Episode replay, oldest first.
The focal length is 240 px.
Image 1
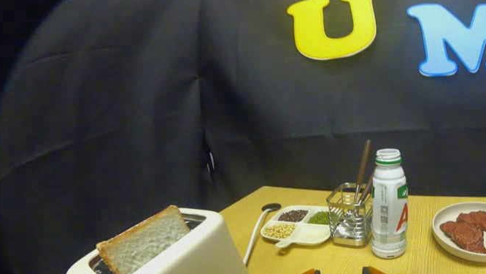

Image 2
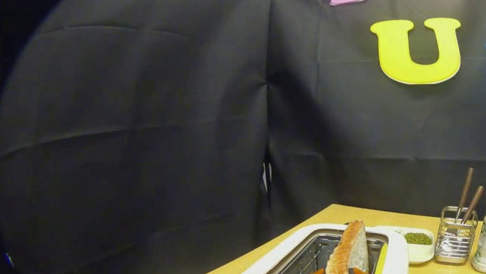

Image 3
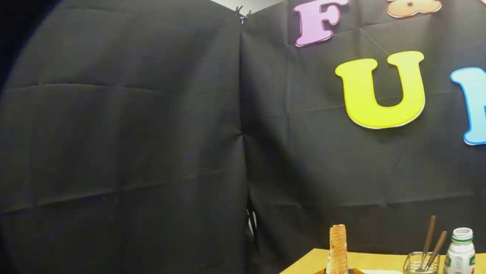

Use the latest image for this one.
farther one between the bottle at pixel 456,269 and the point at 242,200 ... the point at 242,200
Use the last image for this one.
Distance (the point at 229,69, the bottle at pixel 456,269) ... 113.7 centimetres
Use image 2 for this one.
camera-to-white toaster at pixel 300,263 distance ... 18.5 centimetres
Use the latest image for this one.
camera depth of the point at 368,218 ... 65.7 centimetres
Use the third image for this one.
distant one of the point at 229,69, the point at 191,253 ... the point at 229,69
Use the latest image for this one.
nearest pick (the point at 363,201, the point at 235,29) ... the point at 363,201
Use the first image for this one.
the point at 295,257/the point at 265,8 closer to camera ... the point at 295,257
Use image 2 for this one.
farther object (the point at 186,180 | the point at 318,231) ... the point at 186,180
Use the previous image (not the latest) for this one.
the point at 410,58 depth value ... 61.5 centimetres
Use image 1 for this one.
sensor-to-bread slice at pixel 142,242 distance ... 19.4 centimetres
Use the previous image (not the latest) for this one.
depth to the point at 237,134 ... 90.2 centimetres
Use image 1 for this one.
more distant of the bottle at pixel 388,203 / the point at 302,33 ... the point at 302,33
